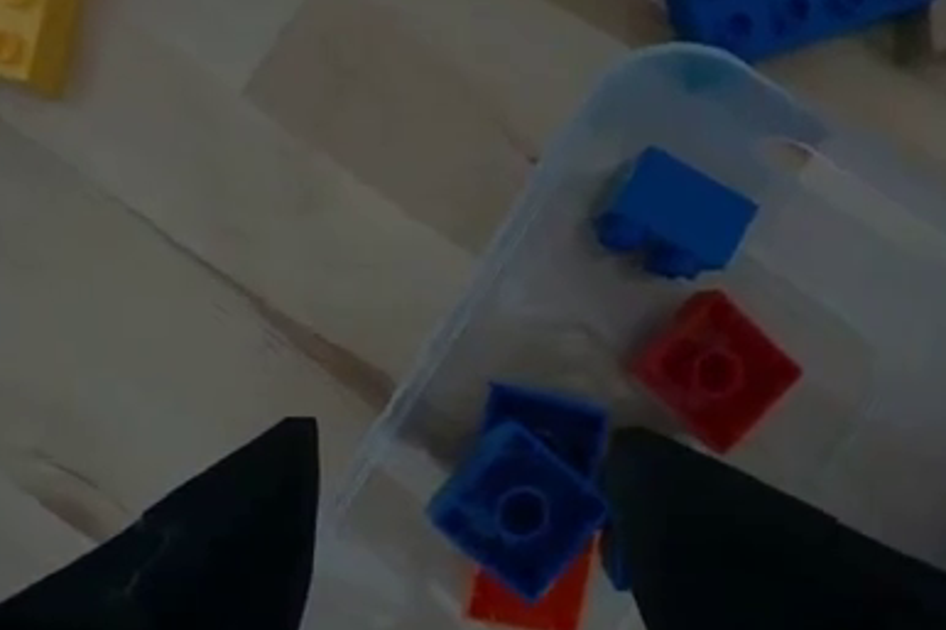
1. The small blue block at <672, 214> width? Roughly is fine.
3 centimeters
